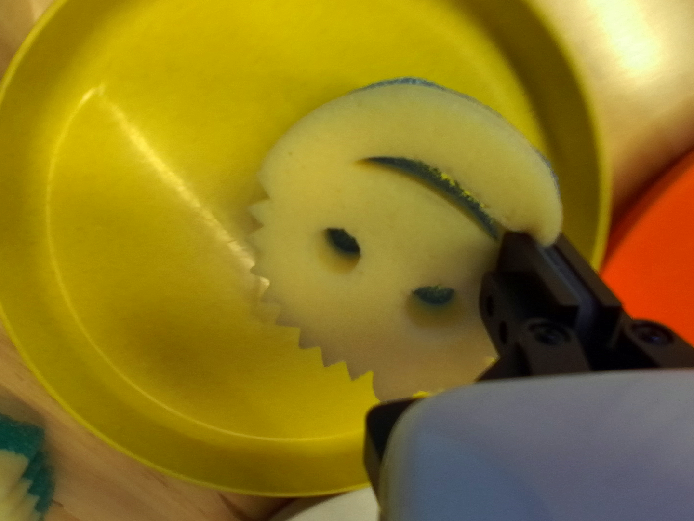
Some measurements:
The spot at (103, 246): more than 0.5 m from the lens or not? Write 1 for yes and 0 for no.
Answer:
0
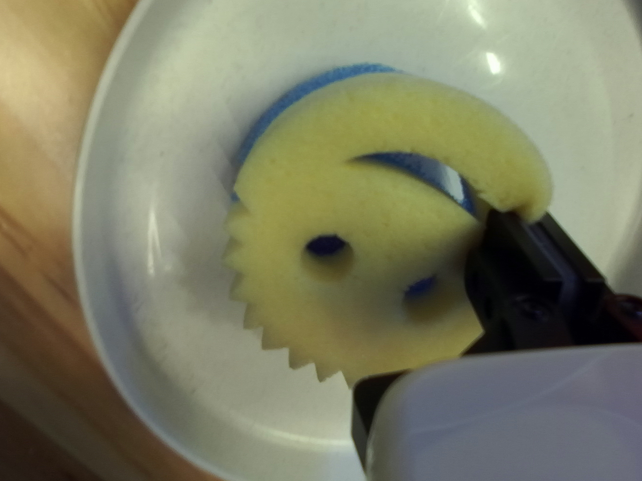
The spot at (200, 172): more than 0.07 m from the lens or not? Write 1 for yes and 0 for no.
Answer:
1
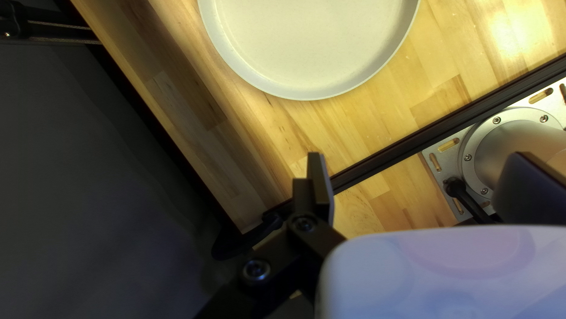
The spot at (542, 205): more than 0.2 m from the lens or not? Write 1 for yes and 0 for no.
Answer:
0
